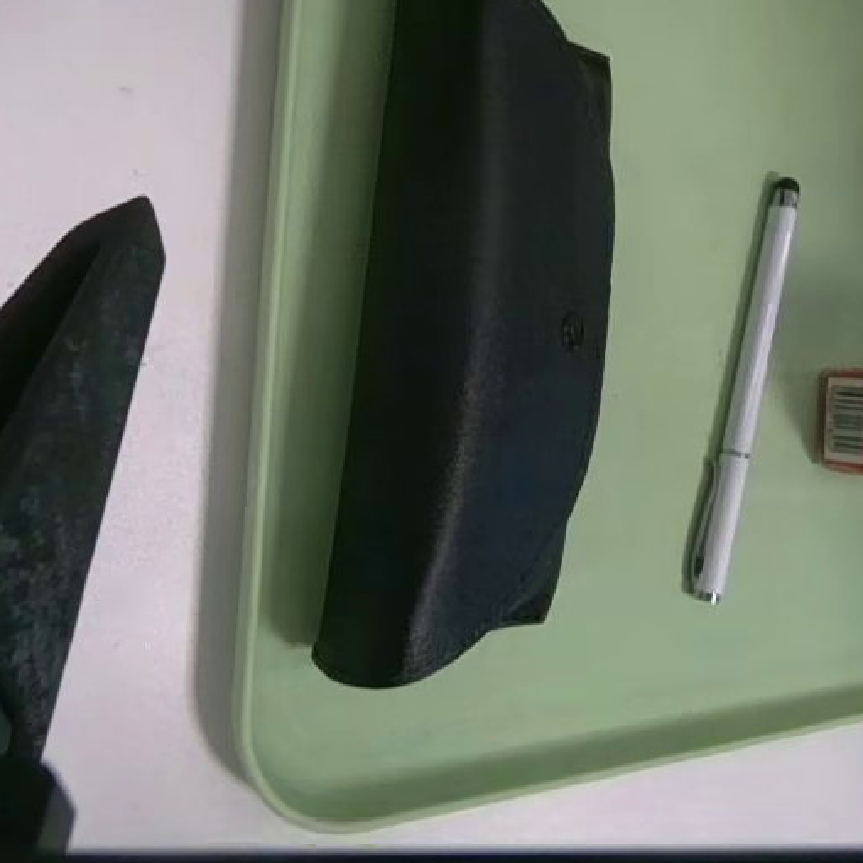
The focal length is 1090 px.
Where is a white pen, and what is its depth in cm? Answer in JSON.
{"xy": [752, 367], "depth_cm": 35.0}
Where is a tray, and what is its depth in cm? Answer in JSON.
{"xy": [789, 41], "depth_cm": 36.9}
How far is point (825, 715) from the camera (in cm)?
37.5
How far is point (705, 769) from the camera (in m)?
0.349
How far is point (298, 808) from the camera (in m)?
0.273
